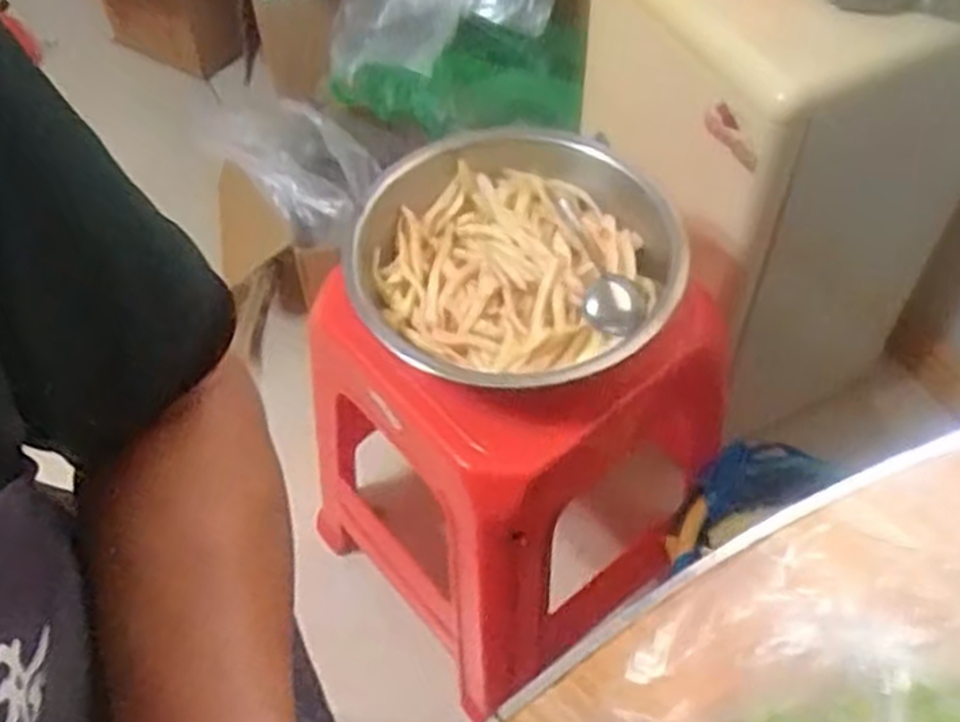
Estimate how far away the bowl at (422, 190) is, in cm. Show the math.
Edges: (341, 257), (689, 257)
Actual size ≈ 30.6 cm
Size in pixels = 689 − 341 = 348 px
Focal length ≈ 960 px
Distance = focal length × actual size / size in pixels = 960 × 30.6 / 348 = 84.4 cm
